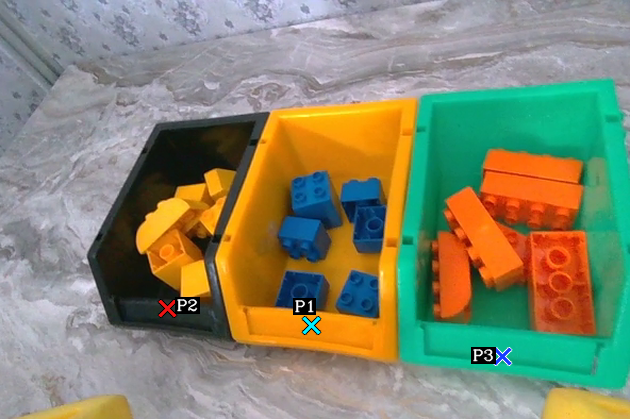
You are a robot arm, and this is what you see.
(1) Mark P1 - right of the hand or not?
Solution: no
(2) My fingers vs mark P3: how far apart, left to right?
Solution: 9.5cm to the right
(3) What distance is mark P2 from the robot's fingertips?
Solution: approx. 25.8cm
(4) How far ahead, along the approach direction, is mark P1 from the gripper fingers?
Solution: approx. 15.8cm
